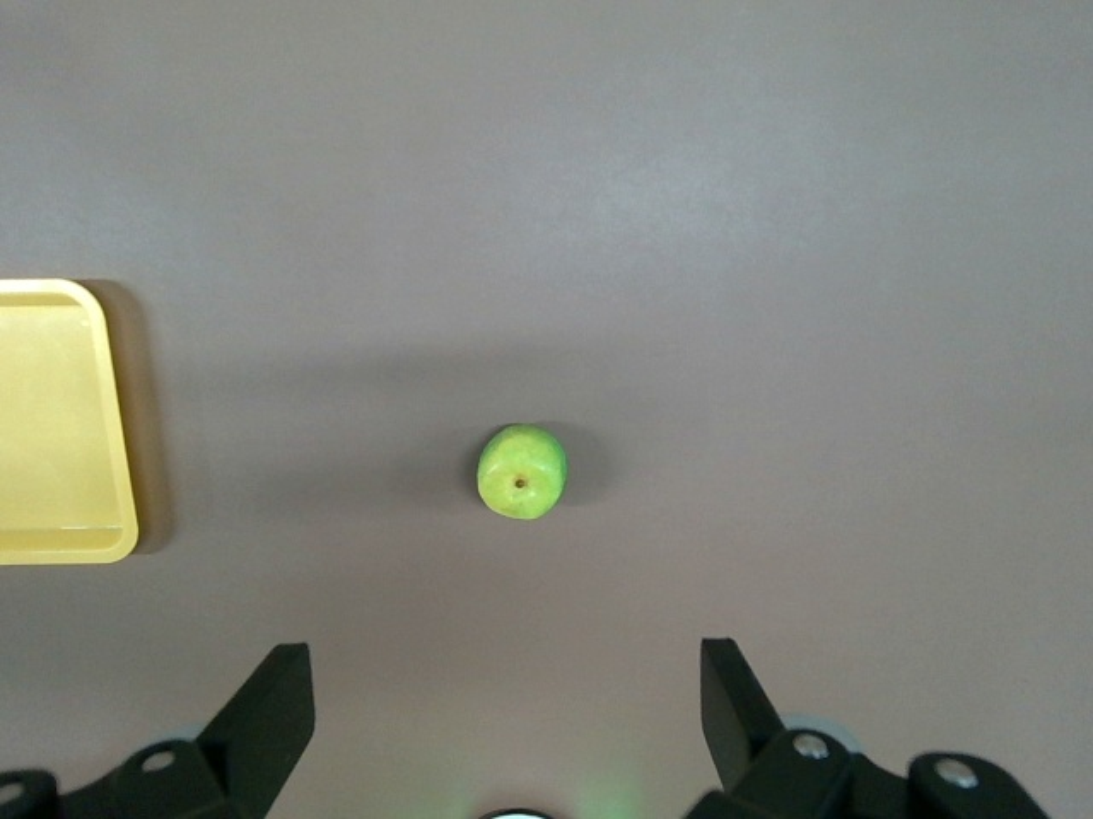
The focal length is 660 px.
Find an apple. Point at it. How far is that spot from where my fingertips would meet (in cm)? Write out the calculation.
Where the fingertips would meet: pixel (506, 652), depth ≈ 16.4 cm
Apple: pixel (523, 471), depth ≈ 55.6 cm
Forward = object depth - fingertip depth = 55.6 - 16.4 = 39.2 cm
Right of the fingertips ≈ -1.2 cm
Down from the fingertips ≈ -1.0 cm
Total distance = √(forward² + right² + down²) = √(39.2² + (-1.2)² + (-1.0)²) = 39.2 cm
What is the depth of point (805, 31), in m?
0.535
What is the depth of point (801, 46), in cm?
53.8
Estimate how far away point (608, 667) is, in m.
0.668
